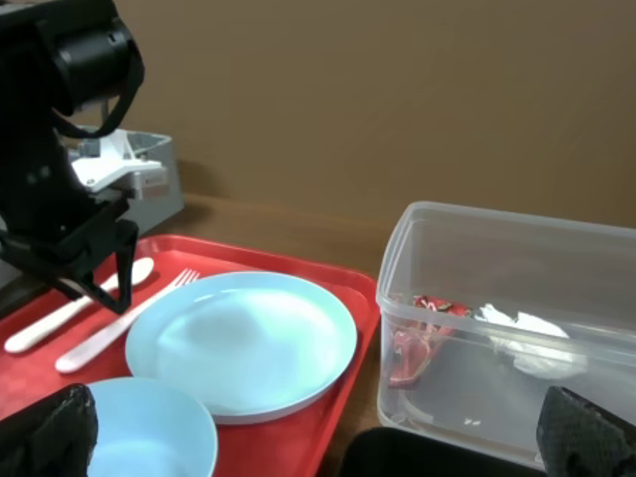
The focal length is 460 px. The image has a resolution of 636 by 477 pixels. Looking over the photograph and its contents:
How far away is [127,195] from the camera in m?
0.351

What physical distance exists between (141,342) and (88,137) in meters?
0.169

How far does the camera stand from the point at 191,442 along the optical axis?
274 millimetres

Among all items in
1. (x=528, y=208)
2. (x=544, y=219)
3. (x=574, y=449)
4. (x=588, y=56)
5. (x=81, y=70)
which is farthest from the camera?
(x=528, y=208)

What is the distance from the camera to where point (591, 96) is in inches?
19.62

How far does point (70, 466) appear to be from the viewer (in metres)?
0.086

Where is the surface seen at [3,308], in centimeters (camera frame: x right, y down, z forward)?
(-28.2, 6.3, 41.0)

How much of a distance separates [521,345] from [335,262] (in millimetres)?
289

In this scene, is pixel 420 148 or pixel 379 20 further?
pixel 420 148

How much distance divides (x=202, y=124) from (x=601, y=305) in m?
0.539

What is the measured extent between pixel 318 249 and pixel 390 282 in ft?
0.839

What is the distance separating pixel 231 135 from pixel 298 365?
396 millimetres

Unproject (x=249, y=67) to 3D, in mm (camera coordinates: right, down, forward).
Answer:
(-90, -225, 607)

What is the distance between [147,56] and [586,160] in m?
0.587

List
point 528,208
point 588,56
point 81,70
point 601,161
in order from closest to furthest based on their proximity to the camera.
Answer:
point 81,70, point 588,56, point 601,161, point 528,208

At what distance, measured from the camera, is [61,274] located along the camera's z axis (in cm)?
30.8

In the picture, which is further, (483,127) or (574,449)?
(483,127)

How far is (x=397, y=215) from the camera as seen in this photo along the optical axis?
0.627 m

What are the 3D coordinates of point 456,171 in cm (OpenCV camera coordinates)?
(17.3, -8.4, 57.7)

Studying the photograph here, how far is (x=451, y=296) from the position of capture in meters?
0.440

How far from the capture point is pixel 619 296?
0.400m

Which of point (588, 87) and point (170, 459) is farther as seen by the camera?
point (588, 87)

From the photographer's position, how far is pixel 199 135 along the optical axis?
674 millimetres
